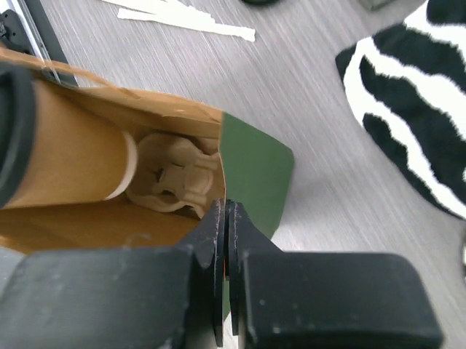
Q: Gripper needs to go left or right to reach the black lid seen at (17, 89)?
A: Left.
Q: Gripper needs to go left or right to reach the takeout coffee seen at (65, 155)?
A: Left.
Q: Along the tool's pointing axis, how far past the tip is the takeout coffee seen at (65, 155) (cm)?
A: Approx. 2.7 cm.
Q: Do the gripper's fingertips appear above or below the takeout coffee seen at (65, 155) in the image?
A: Below.
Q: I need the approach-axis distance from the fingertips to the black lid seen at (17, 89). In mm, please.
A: Approx. 36 mm.
